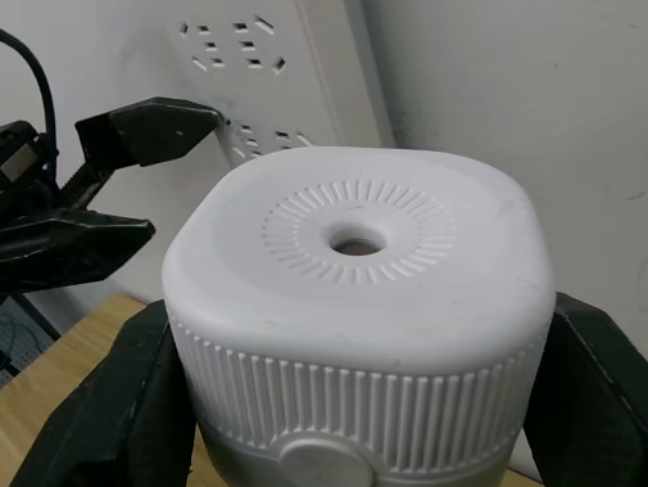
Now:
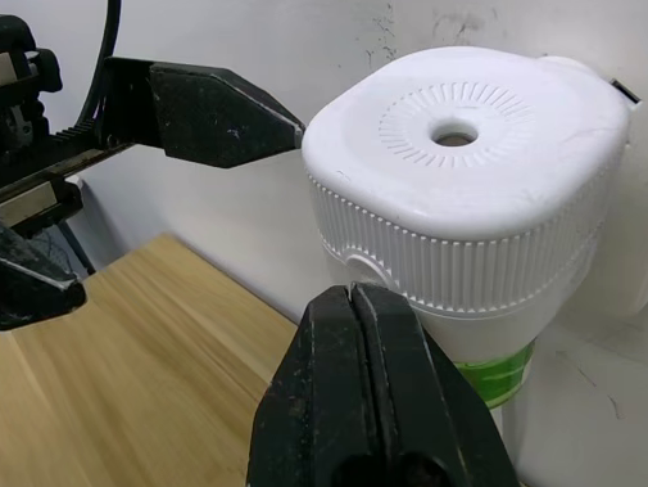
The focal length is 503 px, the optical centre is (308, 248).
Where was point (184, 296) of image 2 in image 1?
hidden
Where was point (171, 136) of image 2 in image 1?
moved
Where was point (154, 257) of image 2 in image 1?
[108, 316]
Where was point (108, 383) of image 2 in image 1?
hidden
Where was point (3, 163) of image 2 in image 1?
moved
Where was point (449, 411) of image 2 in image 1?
on the gripper
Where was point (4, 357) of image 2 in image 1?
out of view
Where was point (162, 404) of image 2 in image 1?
hidden
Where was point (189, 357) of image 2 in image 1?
hidden
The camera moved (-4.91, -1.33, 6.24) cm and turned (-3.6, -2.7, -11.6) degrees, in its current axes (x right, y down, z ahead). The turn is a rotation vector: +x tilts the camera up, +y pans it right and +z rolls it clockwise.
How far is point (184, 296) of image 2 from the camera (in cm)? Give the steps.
In image 1: hidden, so can't triangulate
Depth by eye ≈ 48.1 cm
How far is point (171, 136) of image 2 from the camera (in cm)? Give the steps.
In image 1: it moved, so can't triangulate
Depth by eye ≈ 15.6 cm
